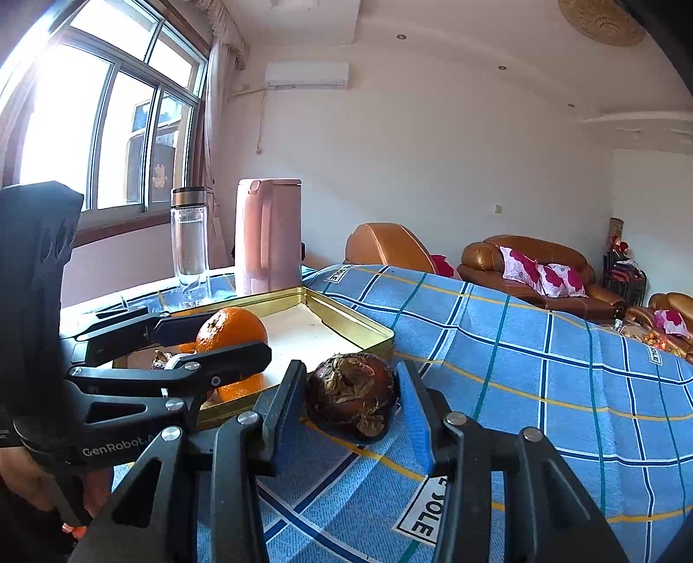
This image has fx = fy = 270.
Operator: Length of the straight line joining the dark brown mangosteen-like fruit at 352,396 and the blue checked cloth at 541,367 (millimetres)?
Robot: 311 mm
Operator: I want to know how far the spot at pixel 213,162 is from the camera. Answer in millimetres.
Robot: 1908 mm
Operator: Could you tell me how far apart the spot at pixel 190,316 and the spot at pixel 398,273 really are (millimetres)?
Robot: 391 mm
